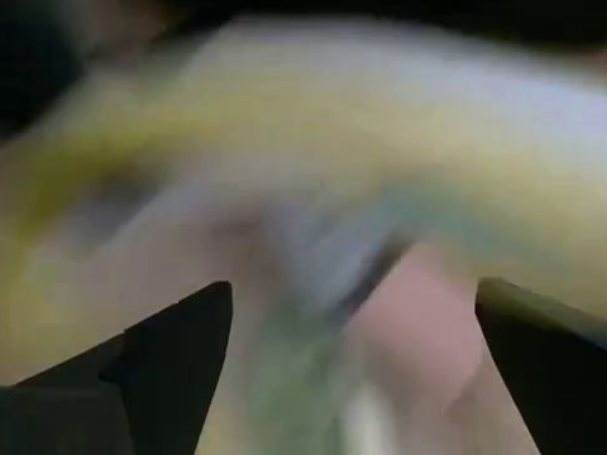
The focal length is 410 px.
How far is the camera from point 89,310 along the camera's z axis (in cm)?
17.0

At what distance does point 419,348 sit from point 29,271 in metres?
0.166

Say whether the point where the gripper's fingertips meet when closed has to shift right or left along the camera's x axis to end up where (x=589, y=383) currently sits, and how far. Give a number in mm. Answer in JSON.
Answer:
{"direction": "right", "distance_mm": 32}

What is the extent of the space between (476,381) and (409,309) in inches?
1.46

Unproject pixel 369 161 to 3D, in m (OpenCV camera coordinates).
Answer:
(0.031, -0.031, 0.191)

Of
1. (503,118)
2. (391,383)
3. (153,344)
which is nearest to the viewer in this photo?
(153,344)

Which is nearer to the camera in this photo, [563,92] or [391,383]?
[391,383]

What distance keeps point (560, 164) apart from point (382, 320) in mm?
115

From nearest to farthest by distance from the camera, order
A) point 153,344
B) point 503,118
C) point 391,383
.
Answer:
point 153,344, point 391,383, point 503,118

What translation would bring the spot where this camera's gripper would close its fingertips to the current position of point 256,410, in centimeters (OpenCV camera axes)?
(-3.3, 5.0, 4.5)

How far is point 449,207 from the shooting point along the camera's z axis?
181mm

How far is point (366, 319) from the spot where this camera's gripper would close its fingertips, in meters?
0.060

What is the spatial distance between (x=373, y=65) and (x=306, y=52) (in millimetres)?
36

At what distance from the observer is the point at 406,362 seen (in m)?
0.158

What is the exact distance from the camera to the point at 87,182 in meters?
0.191

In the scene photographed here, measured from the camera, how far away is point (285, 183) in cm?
18.7

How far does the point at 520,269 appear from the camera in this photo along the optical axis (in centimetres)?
17.0

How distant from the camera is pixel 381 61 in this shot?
21.1cm

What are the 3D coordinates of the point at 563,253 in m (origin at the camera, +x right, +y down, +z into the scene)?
(0.114, 0.011, 0.172)

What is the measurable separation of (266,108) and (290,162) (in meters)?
0.033

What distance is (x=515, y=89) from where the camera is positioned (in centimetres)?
20.4

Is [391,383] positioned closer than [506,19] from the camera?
Yes

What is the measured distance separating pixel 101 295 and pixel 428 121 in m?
0.167

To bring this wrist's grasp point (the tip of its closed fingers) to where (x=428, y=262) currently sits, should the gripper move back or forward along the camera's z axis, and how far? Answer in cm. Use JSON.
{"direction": "forward", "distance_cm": 6.4}

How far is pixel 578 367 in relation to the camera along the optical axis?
6.7 cm

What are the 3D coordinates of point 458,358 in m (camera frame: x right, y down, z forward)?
(0.061, 0.052, 0.158)
